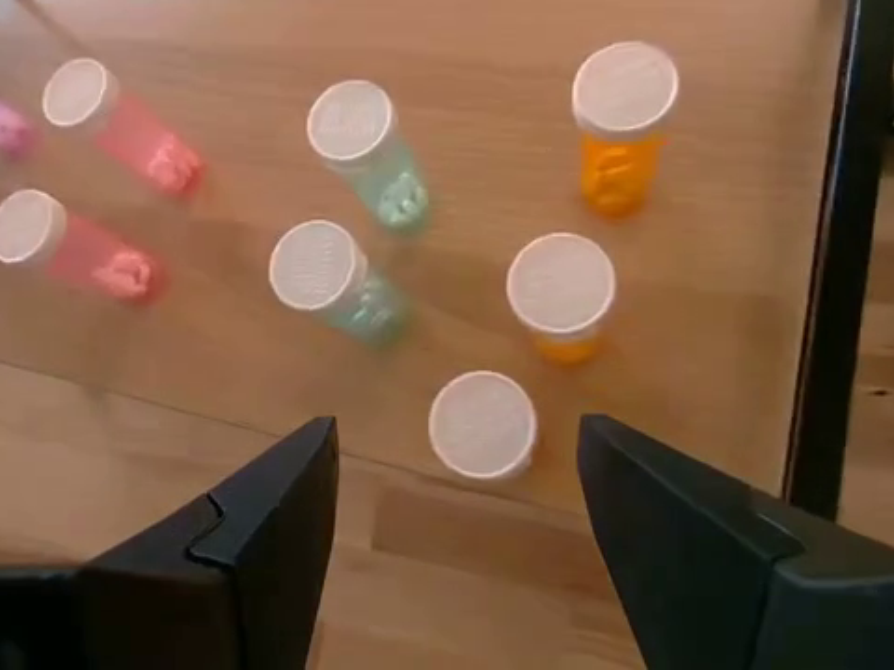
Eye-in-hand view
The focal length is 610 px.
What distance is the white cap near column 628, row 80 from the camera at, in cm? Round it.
16cm.
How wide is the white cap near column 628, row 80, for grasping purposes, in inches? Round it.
1in.
